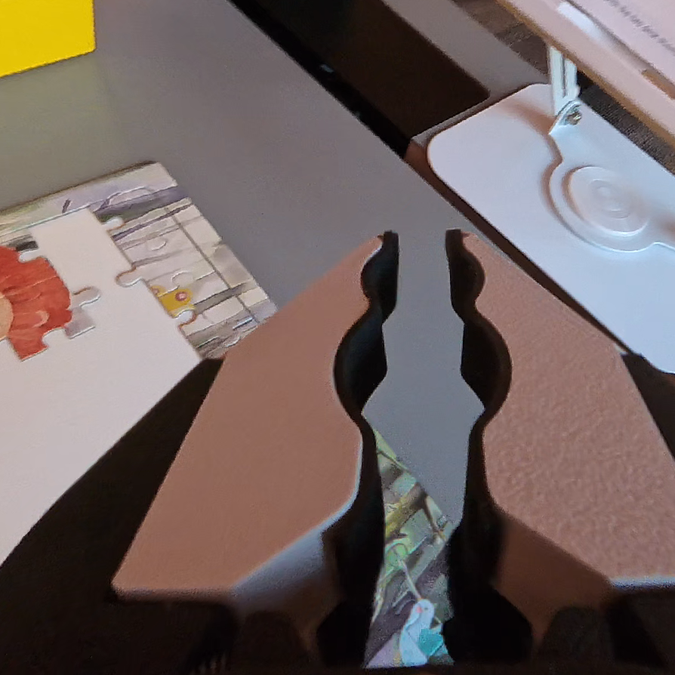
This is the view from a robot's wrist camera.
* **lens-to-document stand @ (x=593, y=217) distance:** 37.8 centimeters
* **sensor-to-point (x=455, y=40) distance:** 47.1 centimeters
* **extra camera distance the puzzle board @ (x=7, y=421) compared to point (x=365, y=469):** 20.0 centimeters
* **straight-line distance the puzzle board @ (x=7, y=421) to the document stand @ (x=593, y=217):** 33.9 centimeters
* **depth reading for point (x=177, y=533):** 7.5 centimeters
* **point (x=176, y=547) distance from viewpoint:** 7.3 centimeters
